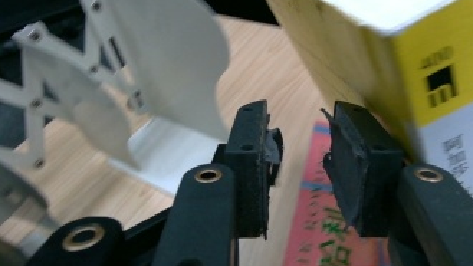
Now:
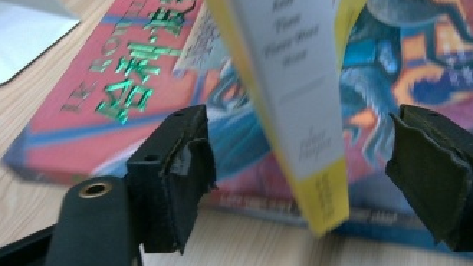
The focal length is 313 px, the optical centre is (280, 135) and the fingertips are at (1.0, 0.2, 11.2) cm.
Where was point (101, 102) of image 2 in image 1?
[321, 258]
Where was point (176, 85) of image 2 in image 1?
[364, 248]
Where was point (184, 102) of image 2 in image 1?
[374, 263]
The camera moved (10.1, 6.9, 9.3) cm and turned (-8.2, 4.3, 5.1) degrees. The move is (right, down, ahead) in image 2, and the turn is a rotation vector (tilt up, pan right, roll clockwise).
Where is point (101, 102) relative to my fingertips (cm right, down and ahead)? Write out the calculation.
Match in image 1: (321, 258)
Lens distortion: small
With the camera's turn undone = (321, 258) rotated by (8.2, -4.3, -5.1) degrees = (304, 205)
Disparity in x = 304 - 101 = 203 px
Pixels from centre = 304 - 280 = 24 px
Depth = (focal length * move right - pixels from centre * move ahead) / disparity = (313 * 10.1 - 24 * 9.3) / 203 = (3161.3 - 223.2) / 203 = 2938.1 / 203 = 14.5 cm
Right of the camera = (x - centre x) * depth / focal length = (101 - 280) * 14.5 / 313 = -8.3 cm
Down from the camera = (y - centre y) * depth / focal length = (102 - 135) * 14.5 / 313 = -1.5 cm
From the fingertips = (right, down, depth) - fingertips = (-8.3, -1.5, 14.5) - (1.0, 0.2, 11.2) = (-9.3, -1.7, 3.3) cm
Is that point where the fingertips would close? no
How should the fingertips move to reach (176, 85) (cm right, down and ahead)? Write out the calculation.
Match in image 1: (364, 248)
Lens distortion: small
With the camera's turn undone = (364, 248) rotated by (8.2, -4.3, -5.1) degrees = (344, 192)
Disparity in x = 344 - 176 = 168 px
Pixels from centre = 344 - 280 = 64 px
Depth = (focal length * move right - pixels from centre * move ahead) / disparity = (313 * 10.1 - 64 * 9.3) / 168 = (3161.3 - 595.2) / 168 = 2566.1 / 168 = 15.3 cm
Right of the camera = (x - centre x) * depth / focal length = (176 - 280) * 15.3 / 313 = -5.1 cm
Down from the camera = (y - centre y) * depth / focal length = (85 - 135) * 15.3 / 313 = -2.4 cm
From the fingertips = (right, down, depth) - fingertips = (-5.1, -2.4, 15.3) - (1.0, 0.2, 11.2) = (-6.1, -2.6, 4.1) cm
Is that point where the fingertips would close? no
